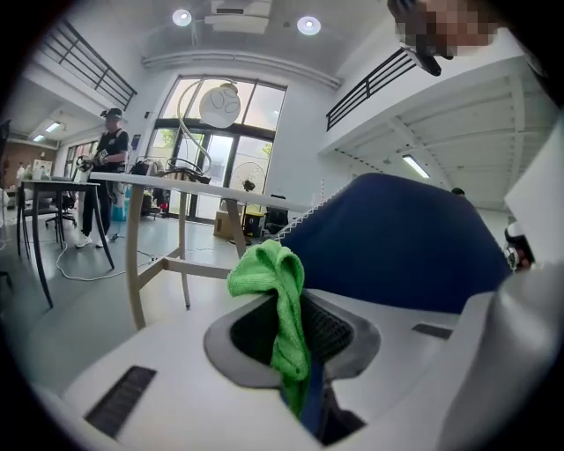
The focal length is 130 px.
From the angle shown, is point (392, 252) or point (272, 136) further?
point (272, 136)

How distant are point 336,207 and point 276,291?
15.9cm

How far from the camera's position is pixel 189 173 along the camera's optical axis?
27.7cm

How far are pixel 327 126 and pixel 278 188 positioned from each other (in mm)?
2306

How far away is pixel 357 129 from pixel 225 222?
2920 millimetres

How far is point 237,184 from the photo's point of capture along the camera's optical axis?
3.085 meters

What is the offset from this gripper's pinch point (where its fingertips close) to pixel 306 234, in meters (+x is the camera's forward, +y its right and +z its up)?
(0.069, 0.022, 0.041)

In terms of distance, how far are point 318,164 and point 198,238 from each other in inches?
126.30

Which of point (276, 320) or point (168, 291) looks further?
point (168, 291)

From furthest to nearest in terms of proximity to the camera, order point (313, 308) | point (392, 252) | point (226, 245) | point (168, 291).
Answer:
point (226, 245)
point (168, 291)
point (392, 252)
point (313, 308)

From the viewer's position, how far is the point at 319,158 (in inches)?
127.23

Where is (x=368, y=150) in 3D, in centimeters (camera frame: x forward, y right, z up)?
(271.7, 208.0, 186.2)

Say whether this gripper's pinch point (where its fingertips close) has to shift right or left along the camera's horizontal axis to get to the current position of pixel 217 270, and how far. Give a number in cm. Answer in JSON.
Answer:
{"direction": "left", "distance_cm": 27.8}

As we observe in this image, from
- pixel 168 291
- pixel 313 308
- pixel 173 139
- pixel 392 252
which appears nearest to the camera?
pixel 313 308

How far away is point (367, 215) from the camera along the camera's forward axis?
0.185 meters

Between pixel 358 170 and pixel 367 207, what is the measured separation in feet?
13.924

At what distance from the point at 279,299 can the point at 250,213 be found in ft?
9.246

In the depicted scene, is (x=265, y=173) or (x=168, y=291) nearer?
(x=168, y=291)

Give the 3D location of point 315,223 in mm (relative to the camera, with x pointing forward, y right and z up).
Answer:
(182, 44, 3)

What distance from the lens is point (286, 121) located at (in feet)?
9.646

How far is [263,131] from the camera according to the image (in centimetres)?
301.0

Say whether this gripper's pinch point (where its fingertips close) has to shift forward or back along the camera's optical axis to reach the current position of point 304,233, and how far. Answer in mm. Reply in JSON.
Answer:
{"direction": "forward", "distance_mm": 70}

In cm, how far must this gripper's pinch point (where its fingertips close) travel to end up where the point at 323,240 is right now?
8.4

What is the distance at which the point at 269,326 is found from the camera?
0.283 ft

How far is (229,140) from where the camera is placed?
289.0 centimetres

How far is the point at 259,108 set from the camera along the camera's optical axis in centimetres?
291.3

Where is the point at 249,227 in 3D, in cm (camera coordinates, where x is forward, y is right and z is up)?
(281.9, -74.9, -5.2)
